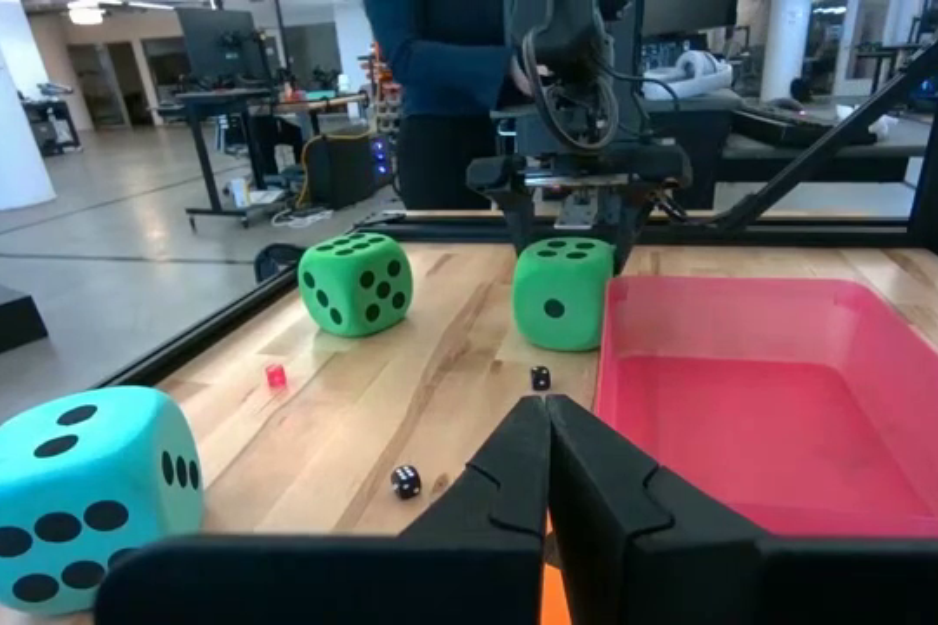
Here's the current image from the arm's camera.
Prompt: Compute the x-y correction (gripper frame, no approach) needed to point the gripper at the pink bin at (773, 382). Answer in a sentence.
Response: The alignment correction needed for the pink bin at (773, 382) in the gripper's own frame is 19.5 centimetres to the right and 13.2 centimetres down.

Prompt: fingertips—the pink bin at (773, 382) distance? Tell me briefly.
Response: 36.5 centimetres from the fingertips.

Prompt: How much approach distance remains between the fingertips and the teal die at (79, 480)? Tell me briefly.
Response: About 10.7 centimetres.

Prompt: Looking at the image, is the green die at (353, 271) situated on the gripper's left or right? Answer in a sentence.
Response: I'd say left.

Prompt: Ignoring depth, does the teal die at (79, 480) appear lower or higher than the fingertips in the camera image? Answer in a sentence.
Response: In the camera image, the teal die at (79, 480) appears lower than the fingertips.

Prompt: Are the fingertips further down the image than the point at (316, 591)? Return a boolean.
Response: False.

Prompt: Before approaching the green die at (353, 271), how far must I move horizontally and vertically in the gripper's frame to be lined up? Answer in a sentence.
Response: It's 13.7 centimetres to the left and 7.6 centimetres down in the gripper's frame.

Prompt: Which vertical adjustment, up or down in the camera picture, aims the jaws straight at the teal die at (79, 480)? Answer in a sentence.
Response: It's down.

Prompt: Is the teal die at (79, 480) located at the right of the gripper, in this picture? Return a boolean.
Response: false

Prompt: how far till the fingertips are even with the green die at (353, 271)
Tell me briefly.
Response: The green die at (353, 271): 38.5 centimetres.

